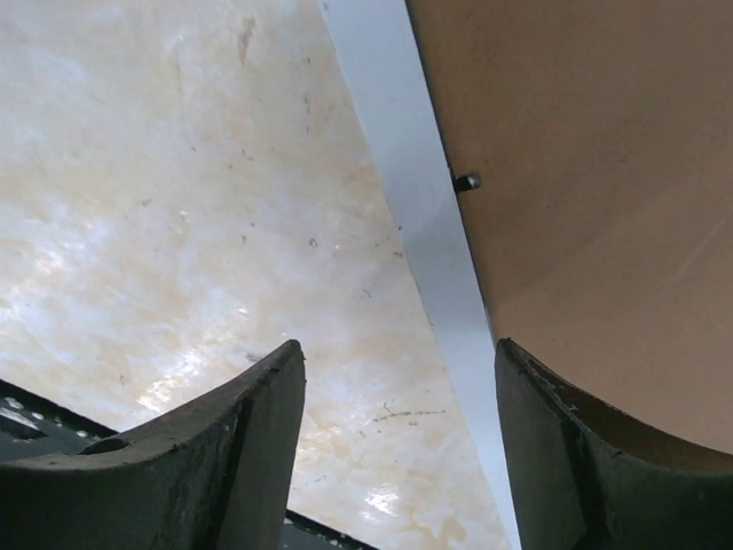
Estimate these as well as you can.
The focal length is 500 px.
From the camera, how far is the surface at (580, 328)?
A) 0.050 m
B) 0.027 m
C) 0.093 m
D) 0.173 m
D) 0.173 m
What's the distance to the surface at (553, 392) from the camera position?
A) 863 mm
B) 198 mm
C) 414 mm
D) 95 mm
D) 95 mm
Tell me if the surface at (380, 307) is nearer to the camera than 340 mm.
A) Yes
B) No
A) Yes
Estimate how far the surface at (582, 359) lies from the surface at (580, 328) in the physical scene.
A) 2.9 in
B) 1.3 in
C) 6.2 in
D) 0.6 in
D) 0.6 in
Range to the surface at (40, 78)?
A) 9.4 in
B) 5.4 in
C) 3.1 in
B) 5.4 in
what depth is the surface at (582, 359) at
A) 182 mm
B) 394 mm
A) 182 mm
